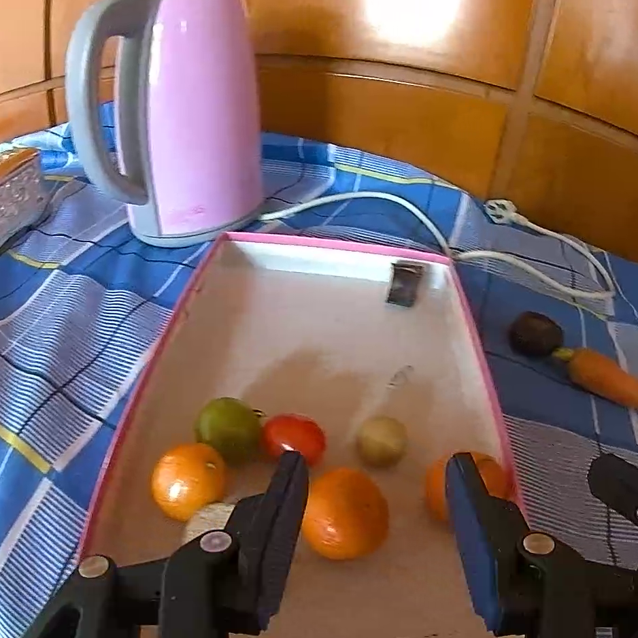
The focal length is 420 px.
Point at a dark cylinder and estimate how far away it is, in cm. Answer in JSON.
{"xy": [405, 282], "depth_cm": 30.4}
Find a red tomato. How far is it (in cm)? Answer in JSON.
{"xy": [295, 435], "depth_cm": 19.5}
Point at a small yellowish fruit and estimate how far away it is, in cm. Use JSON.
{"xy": [383, 439], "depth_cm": 20.6}
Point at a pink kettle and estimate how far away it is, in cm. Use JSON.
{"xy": [181, 110], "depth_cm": 26.7}
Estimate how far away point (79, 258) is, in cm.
32.1
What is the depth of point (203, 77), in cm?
26.1
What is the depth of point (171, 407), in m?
0.211
